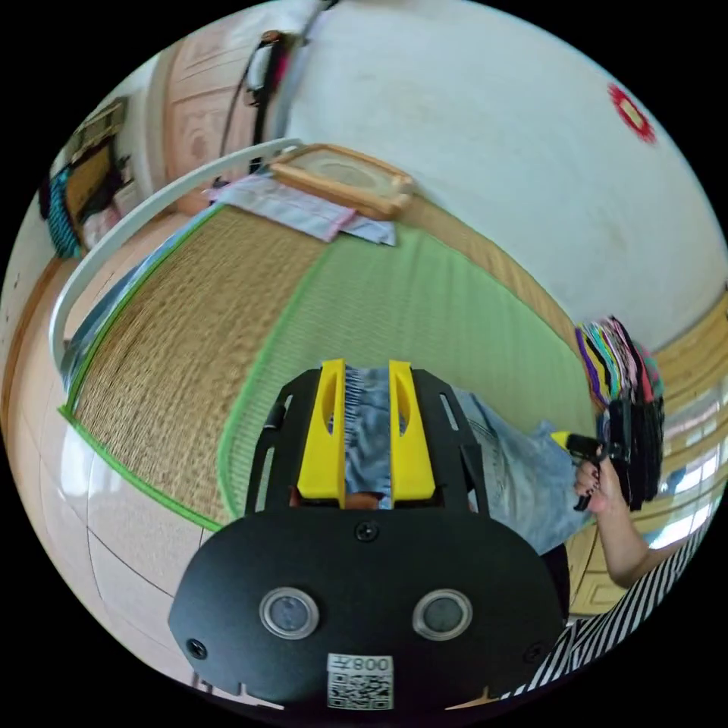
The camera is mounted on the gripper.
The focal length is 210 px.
| the spot at (201,397) camera range | 225 millimetres |
| light blue jeans in view | Y |
| the spot at (504,271) vs the spot at (211,265) farther | The spot at (504,271) |
